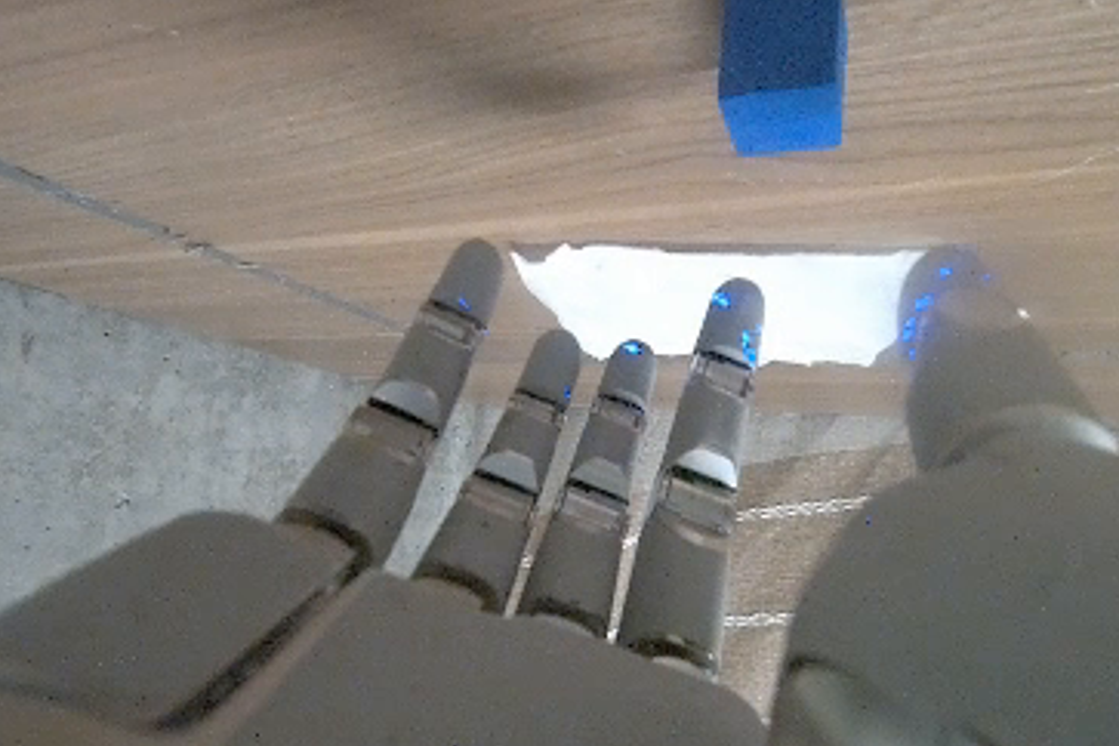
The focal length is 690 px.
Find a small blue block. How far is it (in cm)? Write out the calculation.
Position in the image: (781, 72)
Opposite edges: (722, 60), (843, 60)
Size in pixels = 843 - 722 = 121 px
Real size ≈ 2.5 cm
Depth = focal length × real size / size in pixels = 690 × 2.5 / 121 = 14.3 cm
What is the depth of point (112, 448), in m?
0.547
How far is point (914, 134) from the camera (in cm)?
20.4
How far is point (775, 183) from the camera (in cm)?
24.2
